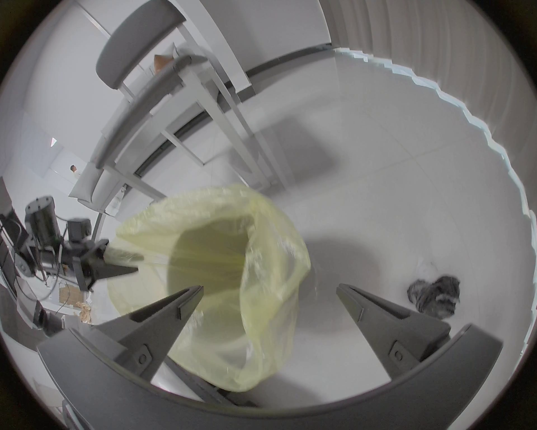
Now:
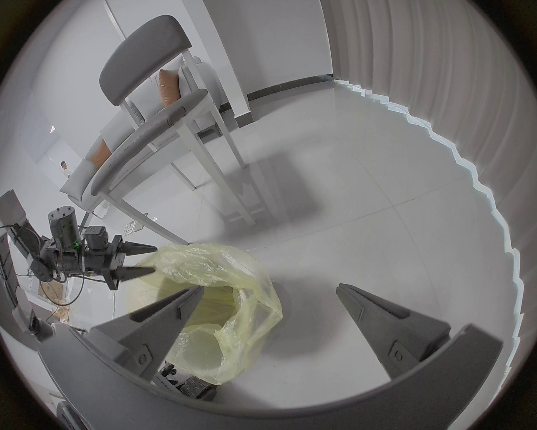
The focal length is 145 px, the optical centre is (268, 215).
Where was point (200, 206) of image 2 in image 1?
[210, 180]
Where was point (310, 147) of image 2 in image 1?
[318, 109]
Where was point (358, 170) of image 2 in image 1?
[372, 125]
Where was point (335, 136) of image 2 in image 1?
[343, 97]
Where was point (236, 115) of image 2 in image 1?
[237, 90]
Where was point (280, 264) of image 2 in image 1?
[301, 223]
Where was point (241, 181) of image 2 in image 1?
[250, 149]
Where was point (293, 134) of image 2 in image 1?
[299, 100]
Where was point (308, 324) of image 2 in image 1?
[338, 286]
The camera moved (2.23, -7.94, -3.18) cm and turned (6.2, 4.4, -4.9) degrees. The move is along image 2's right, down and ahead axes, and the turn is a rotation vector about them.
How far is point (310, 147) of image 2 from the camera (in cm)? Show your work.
In image 1: (318, 109)
Lens distortion: too large to triangulate
Estimated depth ≈ 70.2 cm
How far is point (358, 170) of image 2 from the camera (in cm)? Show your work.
In image 1: (372, 125)
Lens distortion: too large to triangulate
Estimated depth ≈ 54.4 cm
